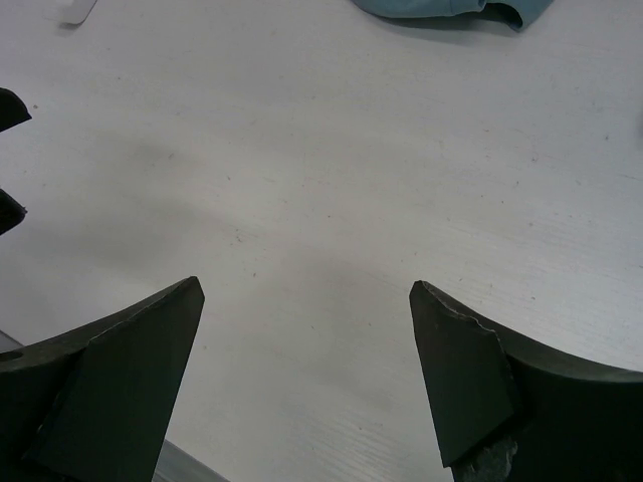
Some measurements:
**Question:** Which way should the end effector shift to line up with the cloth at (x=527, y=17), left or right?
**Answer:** right

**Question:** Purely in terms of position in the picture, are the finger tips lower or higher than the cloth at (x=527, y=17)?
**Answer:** lower

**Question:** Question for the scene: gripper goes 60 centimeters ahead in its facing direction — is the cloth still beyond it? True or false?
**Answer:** false

